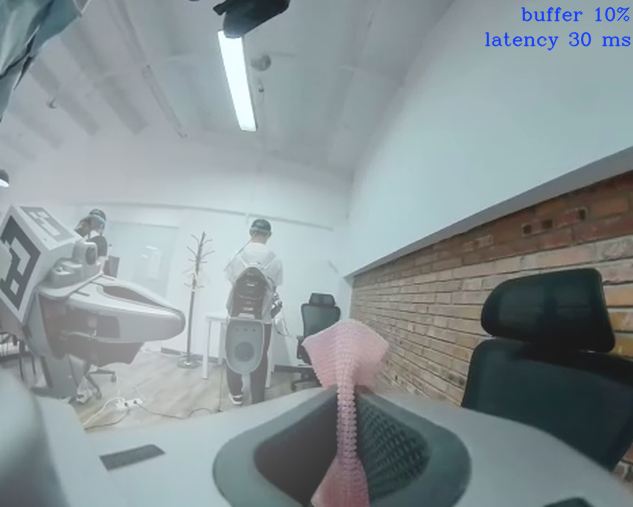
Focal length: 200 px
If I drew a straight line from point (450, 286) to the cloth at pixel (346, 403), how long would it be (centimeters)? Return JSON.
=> {"answer_cm": 98.7}
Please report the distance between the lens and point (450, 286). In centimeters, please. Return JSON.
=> {"answer_cm": 84.4}
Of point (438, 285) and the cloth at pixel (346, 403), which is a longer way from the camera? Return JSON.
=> {"answer": "point (438, 285)"}
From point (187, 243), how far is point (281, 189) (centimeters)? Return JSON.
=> {"answer_cm": 156.4}
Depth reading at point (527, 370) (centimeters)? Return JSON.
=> {"answer_cm": 30.1}
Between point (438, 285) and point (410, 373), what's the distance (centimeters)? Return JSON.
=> {"answer_cm": 55.3}
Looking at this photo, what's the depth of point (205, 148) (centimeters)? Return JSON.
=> {"answer_cm": 313.3}
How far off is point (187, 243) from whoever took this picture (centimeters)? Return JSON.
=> {"answer_cm": 277.7}
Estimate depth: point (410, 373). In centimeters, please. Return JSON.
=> {"answer_cm": 98.6}
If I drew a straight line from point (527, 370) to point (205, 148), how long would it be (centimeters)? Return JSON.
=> {"answer_cm": 423.4}
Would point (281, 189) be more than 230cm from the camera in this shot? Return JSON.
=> {"answer": true}
